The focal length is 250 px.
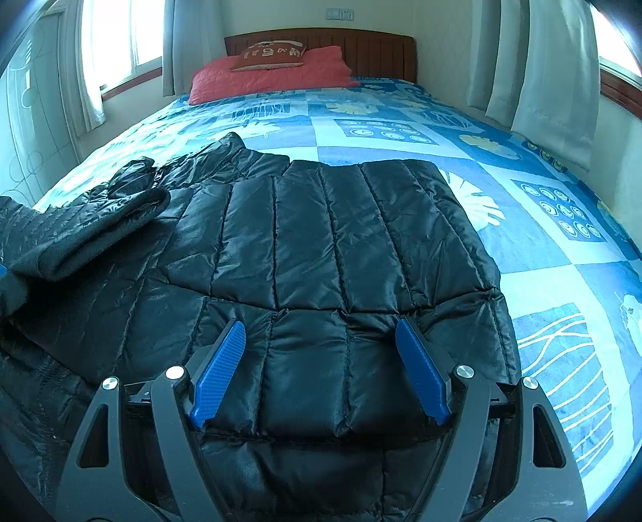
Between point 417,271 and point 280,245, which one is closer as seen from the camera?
point 417,271

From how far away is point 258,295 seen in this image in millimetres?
123

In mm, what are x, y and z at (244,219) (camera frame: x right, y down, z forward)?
(-53, -27, 160)

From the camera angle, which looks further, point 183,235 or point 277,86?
point 277,86

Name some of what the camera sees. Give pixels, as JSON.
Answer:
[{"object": "wooden headboard", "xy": [369, 48]}]

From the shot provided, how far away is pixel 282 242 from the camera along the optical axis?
0.145 m

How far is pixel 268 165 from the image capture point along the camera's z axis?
0.227 m

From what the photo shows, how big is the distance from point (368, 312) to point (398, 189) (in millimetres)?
97

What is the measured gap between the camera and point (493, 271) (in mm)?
109

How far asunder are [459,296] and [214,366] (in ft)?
0.361

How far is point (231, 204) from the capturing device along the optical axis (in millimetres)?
173

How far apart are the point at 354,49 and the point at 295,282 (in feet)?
4.998

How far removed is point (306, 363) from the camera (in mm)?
100

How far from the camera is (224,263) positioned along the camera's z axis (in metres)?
0.136

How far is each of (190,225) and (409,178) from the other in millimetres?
164

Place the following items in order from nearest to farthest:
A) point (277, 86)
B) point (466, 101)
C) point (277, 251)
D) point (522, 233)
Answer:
point (277, 251), point (522, 233), point (466, 101), point (277, 86)

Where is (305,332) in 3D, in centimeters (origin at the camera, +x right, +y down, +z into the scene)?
(-0.8, 3.3, 11.0)

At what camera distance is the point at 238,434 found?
0.078 m
